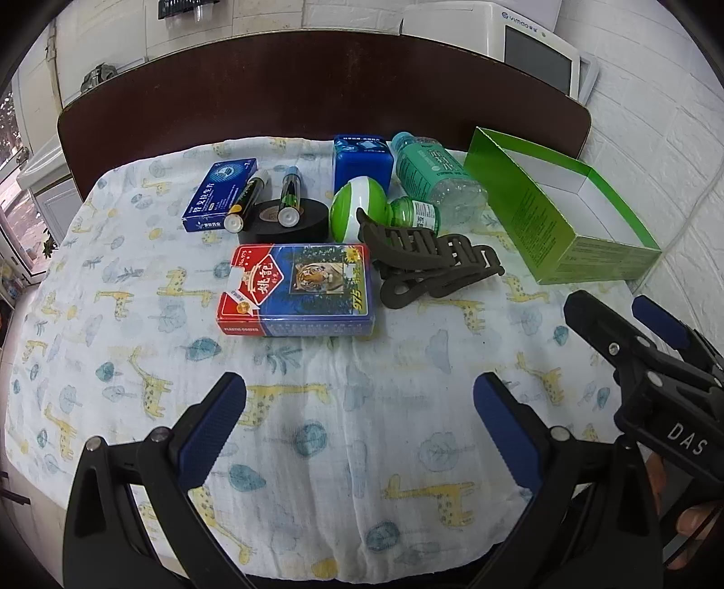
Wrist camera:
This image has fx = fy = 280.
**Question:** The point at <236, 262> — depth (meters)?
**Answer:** approximately 0.16 m

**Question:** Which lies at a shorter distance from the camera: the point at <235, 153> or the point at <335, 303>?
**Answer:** the point at <335, 303>

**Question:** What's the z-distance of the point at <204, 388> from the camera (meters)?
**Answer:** approximately 0.15 m

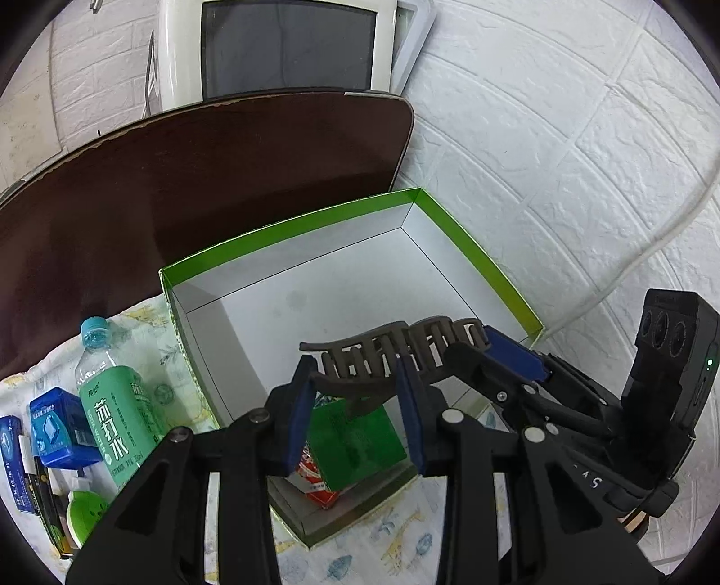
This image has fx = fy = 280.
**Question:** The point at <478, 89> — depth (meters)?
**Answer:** approximately 0.18 m

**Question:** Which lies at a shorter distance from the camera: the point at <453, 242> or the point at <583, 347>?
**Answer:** the point at <583, 347>

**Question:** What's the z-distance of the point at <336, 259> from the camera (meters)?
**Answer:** approximately 0.29 m

